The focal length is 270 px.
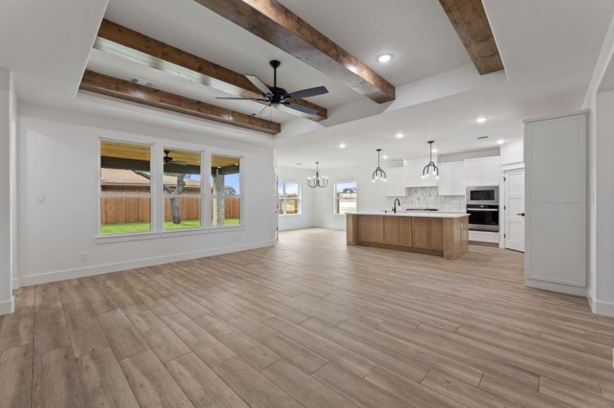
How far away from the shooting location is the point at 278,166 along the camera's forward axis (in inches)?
436

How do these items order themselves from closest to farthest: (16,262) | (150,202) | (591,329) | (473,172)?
(591,329)
(16,262)
(150,202)
(473,172)

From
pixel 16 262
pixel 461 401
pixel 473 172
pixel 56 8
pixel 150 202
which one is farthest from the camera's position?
pixel 473 172

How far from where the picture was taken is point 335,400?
1.68m

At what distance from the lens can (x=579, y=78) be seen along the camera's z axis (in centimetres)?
331

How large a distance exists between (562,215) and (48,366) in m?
5.60

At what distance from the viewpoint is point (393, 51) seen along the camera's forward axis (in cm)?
324

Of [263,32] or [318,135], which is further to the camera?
[318,135]

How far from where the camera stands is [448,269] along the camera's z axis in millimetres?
4747

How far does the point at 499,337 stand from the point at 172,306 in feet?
11.1

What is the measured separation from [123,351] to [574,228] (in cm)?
516

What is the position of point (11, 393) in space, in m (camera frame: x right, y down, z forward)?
(-1.93, 1.24, 1.78)

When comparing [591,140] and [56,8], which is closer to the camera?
[56,8]

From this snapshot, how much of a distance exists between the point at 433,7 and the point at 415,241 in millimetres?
4804

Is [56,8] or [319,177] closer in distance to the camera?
[56,8]

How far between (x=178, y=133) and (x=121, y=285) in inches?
124

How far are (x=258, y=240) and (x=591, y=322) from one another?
612 cm

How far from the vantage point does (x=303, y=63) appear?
3.50 m

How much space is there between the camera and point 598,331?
8.33ft

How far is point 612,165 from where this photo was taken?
9.48 feet

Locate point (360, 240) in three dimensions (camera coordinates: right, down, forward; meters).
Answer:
(1.43, 0.99, 7.30)

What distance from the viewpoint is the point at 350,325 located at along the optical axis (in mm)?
2664

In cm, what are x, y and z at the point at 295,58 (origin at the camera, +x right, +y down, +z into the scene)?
(-13, -174, 319)
